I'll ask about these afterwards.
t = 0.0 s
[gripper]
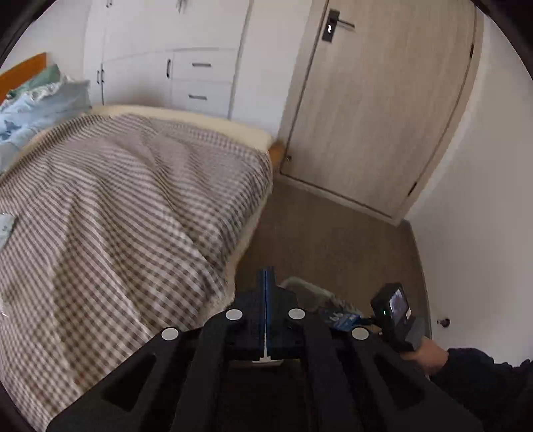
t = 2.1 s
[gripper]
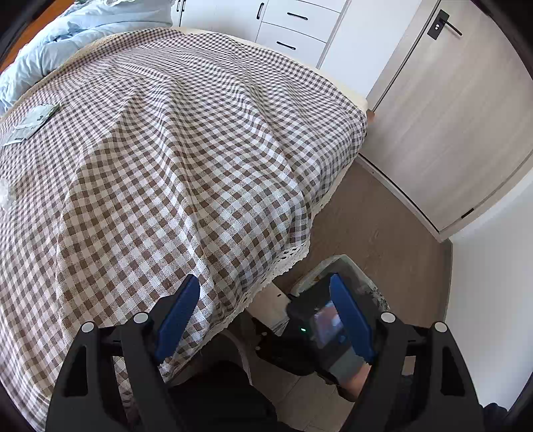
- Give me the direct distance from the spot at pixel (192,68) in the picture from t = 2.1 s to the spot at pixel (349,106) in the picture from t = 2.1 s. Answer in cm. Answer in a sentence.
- My estimate is 32.0 cm.
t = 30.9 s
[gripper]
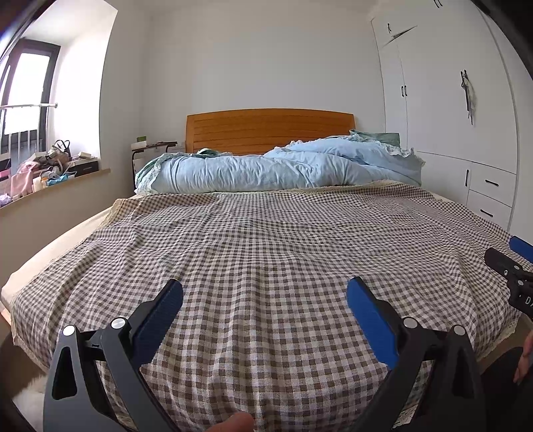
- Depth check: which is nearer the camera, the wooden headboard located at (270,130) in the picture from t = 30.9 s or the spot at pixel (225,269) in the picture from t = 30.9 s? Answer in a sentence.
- Pretty sure it's the spot at pixel (225,269) in the picture from t = 30.9 s.
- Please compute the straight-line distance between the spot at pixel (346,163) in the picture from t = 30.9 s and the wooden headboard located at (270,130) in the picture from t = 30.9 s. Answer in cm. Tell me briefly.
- About 130.0 cm, straight-line.
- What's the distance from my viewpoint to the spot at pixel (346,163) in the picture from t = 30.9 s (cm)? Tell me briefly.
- Approximately 79.5 cm.
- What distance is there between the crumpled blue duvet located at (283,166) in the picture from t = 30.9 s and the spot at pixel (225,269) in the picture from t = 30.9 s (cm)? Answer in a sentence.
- My estimate is 65.5 cm.
